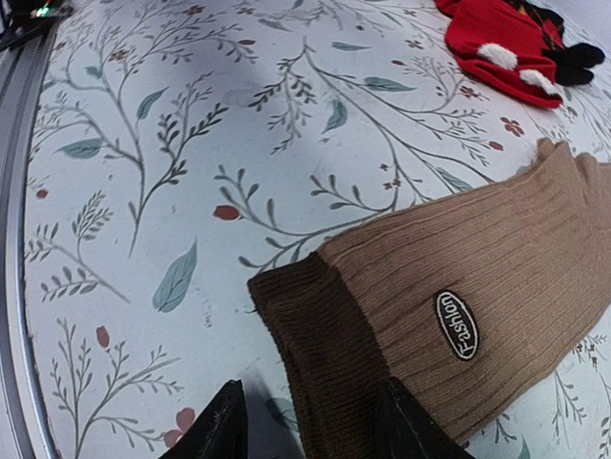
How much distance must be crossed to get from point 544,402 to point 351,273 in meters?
0.100

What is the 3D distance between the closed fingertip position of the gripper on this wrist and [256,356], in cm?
2.3

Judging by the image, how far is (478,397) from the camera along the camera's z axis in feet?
0.301

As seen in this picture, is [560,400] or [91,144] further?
[91,144]

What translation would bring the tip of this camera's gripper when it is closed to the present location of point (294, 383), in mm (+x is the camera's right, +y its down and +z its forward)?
(-5, -3, 1)

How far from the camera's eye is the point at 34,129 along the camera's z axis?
0.150m

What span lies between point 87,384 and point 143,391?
0.080ft

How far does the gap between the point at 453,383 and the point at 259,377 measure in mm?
66

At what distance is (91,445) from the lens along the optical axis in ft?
0.266

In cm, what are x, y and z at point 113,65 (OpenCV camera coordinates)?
(-13.5, -11.3, 17.9)

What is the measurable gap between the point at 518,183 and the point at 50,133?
0.262 metres

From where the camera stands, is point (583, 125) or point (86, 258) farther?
point (583, 125)

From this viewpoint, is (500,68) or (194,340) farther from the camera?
(500,68)

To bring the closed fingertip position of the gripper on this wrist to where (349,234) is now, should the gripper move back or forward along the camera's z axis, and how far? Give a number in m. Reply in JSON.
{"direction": "forward", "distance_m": 0.027}

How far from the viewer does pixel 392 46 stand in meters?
0.198

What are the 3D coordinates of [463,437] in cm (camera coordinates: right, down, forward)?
(5.4, 7.2, 8.7)

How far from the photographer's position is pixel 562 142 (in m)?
0.133

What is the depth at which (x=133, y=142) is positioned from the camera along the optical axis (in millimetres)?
145

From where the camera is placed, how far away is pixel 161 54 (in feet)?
0.604

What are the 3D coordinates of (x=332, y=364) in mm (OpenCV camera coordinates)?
(8, 42, 93)

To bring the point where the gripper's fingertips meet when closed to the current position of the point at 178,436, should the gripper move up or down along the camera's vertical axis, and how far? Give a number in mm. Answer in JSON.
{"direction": "down", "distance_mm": 17}

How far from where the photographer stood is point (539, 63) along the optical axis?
0.164 metres

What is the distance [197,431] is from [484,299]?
0.105 meters

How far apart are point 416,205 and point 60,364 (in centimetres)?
16.0

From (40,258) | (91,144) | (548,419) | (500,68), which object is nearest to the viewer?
(548,419)

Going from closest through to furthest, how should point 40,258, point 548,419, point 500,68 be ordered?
point 548,419 → point 40,258 → point 500,68

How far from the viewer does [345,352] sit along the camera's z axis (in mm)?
95
